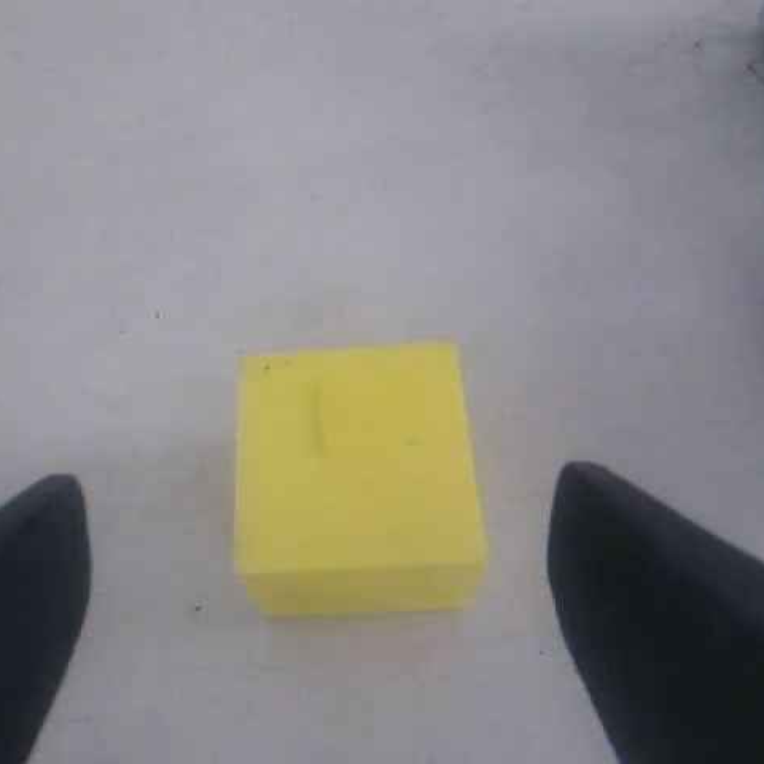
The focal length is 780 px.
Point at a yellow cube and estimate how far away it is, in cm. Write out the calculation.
Location: (360, 516)
Opposite edges: (235, 489), (474, 473)
Size in the image = √((474 − 235)² + (489 − 473)²) = 240 px
True size ≈ 5.8 cm
Distance from the camera = focal length × true size / size in the image = 780 × 5.8 / 240 = 18.9 cm
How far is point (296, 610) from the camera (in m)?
0.22
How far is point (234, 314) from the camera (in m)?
0.29
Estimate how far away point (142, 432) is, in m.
0.27
